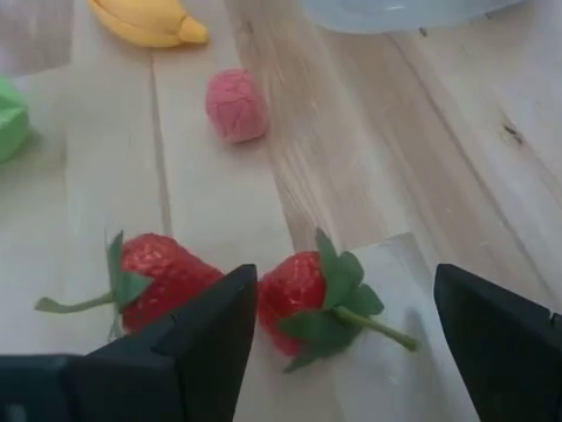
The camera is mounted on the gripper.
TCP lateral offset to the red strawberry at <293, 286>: 16 millimetres to the left
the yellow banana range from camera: 185 millimetres
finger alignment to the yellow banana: 89 millimetres to the left, 78 millimetres up
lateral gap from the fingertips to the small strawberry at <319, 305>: 8 millimetres to the left
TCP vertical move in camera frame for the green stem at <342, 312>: Down
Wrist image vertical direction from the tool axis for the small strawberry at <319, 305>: Down
